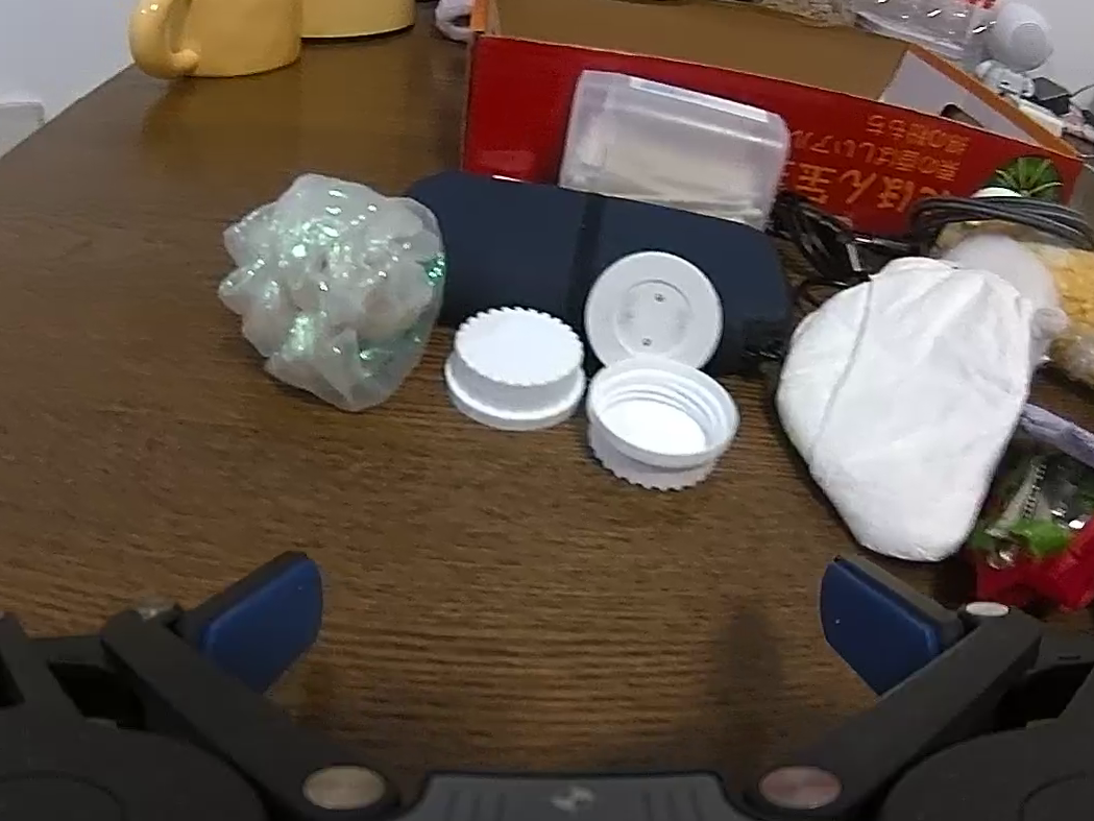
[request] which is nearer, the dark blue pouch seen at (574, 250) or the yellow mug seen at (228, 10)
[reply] The dark blue pouch is closer.
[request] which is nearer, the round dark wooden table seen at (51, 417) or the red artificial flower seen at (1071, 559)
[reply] The red artificial flower is closer.
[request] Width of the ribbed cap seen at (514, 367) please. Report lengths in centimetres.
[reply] Roughly 4.0 centimetres.
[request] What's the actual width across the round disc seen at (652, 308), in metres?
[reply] roughly 0.041 metres
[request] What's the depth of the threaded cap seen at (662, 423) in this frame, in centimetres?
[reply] Somewhere near 20.7 centimetres.
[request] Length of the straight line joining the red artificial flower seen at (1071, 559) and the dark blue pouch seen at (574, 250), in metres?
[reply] Looks like 0.174 metres.
